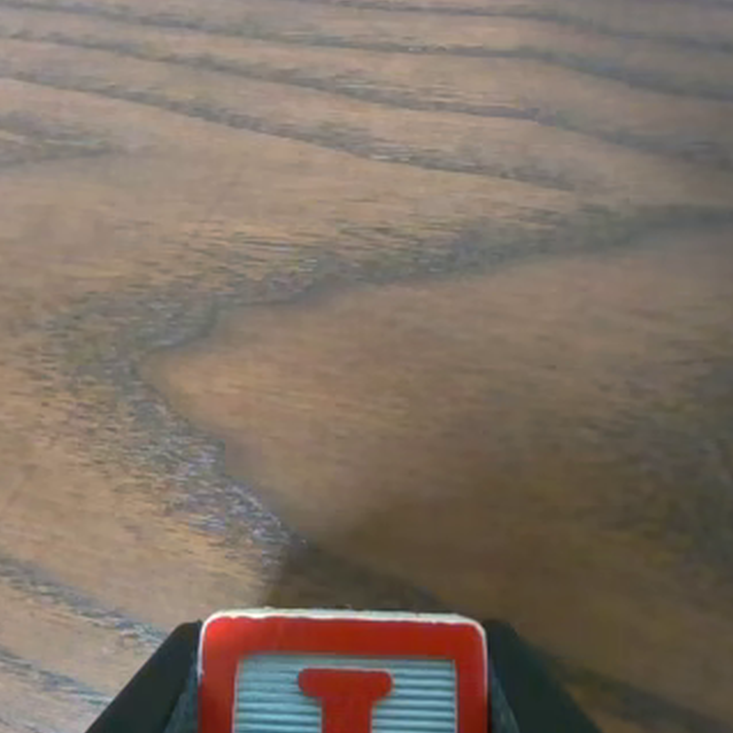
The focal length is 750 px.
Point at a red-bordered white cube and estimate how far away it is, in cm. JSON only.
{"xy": [343, 695], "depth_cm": 7.5}
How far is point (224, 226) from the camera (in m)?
0.130
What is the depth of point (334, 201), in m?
0.127
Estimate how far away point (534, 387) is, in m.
0.113
